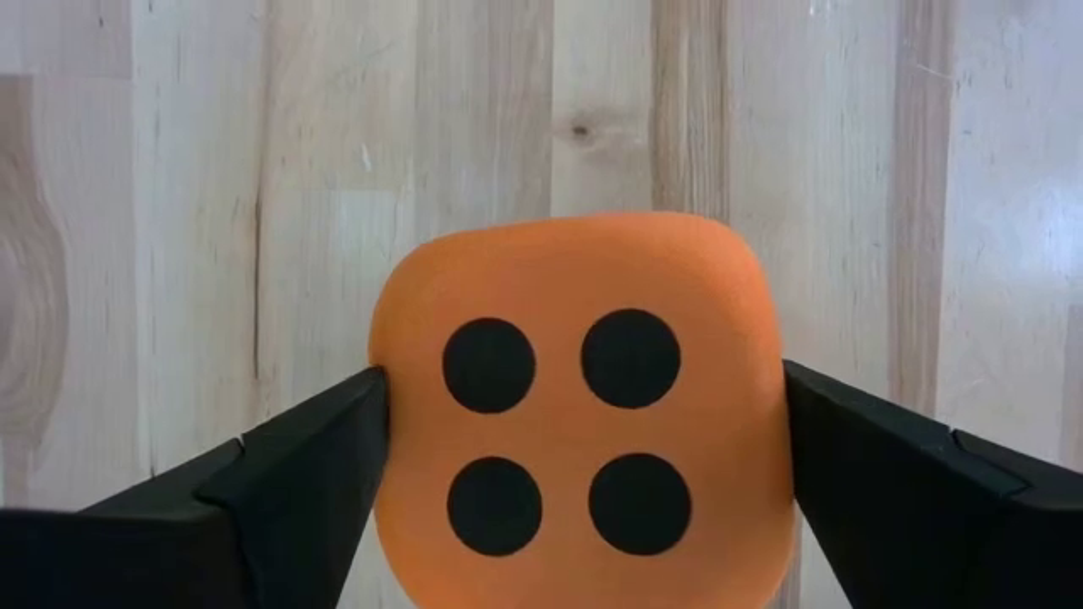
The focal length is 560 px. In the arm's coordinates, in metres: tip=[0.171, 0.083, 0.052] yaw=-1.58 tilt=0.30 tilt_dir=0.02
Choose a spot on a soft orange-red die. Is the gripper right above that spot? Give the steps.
Soft orange-red die: at (582, 449)
Spot straight below the gripper: (592, 394)
Gap right in the picture ~ -0.003 m
Gap up in the picture ~ -0.006 m
Picture right, in the arm's axes = (cos(yaw), sin(yaw)) = (cos(-1.58), sin(-1.58)) = (-0.009, -1.000)
Picture up, in the arm's axes = (-sin(yaw), cos(yaw)) = (1.000, -0.009)
Move = gap right * picture right + gap up * picture up = -0.003 * (-0.009, -1.000) + (-0.006) * (1.000, -0.009) = (-0.006, 0.003) m
Goal = tip + move = (0.171, 0.083) + (-0.006, 0.003) = (0.165, 0.086) m
Length of the move = sqrt((-0.006)**2 + 0.003**2) = 0.007 m
Lined up (within 0.02 m)? 0.007 < 0.02, so yes
